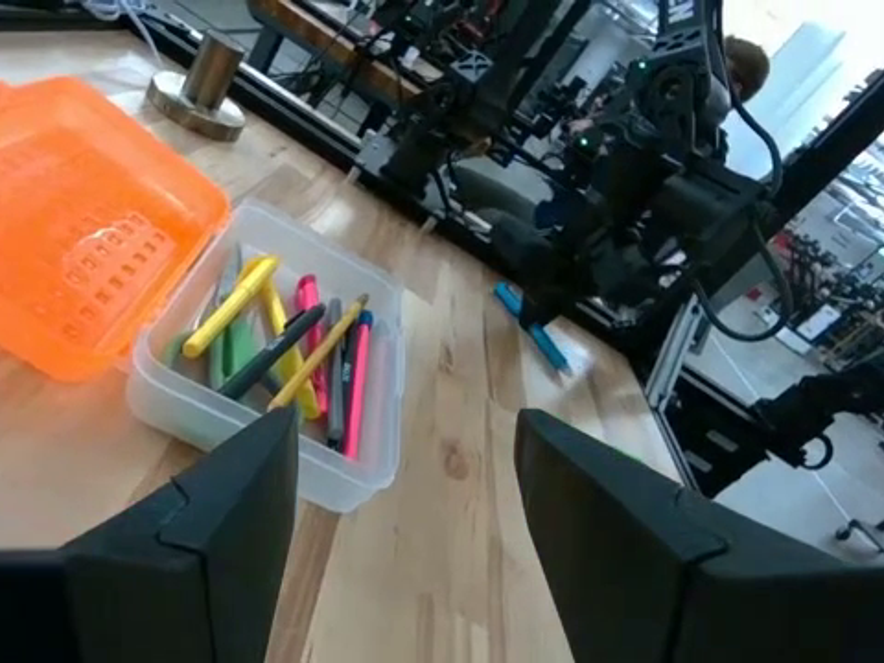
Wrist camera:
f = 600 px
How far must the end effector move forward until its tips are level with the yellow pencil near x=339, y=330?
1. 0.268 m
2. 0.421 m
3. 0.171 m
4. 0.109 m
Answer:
1
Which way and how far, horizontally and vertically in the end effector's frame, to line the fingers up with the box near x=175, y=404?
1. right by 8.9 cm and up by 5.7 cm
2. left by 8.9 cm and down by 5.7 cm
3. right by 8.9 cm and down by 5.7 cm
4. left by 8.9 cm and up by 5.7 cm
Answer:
2
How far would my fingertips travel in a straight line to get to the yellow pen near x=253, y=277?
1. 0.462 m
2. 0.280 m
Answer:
2
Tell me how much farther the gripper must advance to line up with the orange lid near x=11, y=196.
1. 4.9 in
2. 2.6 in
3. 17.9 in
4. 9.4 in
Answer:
4
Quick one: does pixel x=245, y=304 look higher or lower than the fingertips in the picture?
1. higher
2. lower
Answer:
1
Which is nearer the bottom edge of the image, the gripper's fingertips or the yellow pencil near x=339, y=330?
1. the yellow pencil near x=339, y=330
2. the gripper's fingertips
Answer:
2
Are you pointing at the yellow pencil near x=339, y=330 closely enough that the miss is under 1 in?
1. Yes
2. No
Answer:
2
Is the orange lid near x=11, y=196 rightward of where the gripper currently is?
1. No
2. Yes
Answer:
1
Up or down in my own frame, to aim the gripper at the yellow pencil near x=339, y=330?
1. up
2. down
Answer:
2
